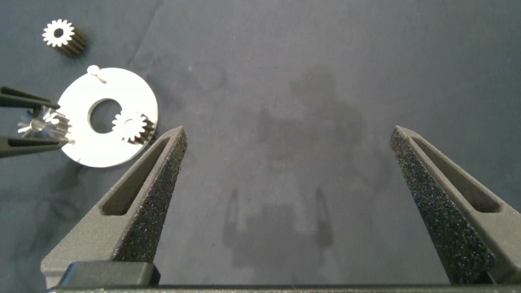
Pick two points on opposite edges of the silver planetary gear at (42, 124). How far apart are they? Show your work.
Real span ≈ 3.6 cm
Edges: (42, 137), (44, 106)
Span in pixels = sqrt((44 - 42)^2 + (137 - 106)^2) = 31 px
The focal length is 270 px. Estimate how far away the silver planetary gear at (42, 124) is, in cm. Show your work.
Depth = focal length * real span / span in pixels = 270 * 3.6 / 31 = 31.4 cm
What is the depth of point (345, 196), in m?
0.328
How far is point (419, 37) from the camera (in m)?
0.368
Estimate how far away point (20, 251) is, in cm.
32.5
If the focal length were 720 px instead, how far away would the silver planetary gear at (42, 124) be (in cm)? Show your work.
Depth = focal length * real span / span in pixels = 720 * 3.6 / 31 = 83.6 cm
